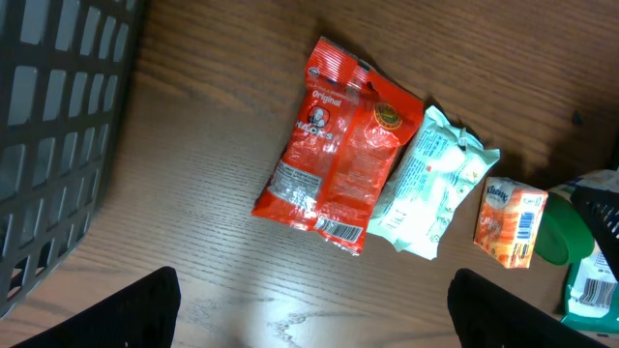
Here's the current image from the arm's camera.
### Would the gripper have to move left or right to meet the pale green packet at (446, 164)?
Easy: right.

### Move the jaws to point at the red snack bag at (360, 117): how far each way?
Correction is 4.1 centimeters right and 0.0 centimeters up.

### Estimate how far from the lens the pale green packet at (446, 164) is.
It's about 28.4 centimeters away.

### Estimate the camera's range to the red snack bag at (360, 117).
About 26.0 centimeters from the camera.

